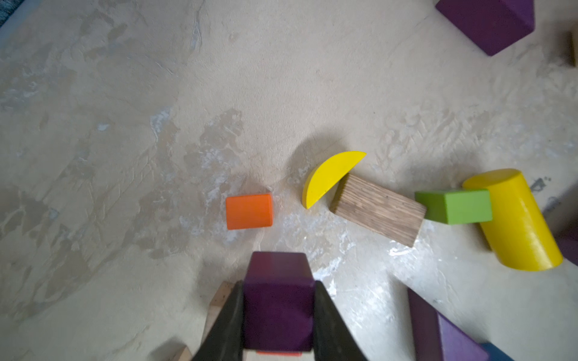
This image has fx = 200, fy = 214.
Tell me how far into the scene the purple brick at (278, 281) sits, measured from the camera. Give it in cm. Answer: It's about 8.3 cm away.
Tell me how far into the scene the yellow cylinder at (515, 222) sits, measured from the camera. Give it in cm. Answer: It's about 12.7 cm away.
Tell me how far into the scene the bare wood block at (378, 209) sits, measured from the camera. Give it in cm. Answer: It's about 13.7 cm away.
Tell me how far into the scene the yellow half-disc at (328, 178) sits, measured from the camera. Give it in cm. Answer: It's about 13.0 cm away.
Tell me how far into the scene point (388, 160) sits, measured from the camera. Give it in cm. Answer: It's about 15.1 cm away.
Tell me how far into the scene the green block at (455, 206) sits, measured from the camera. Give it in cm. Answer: It's about 12.5 cm away.
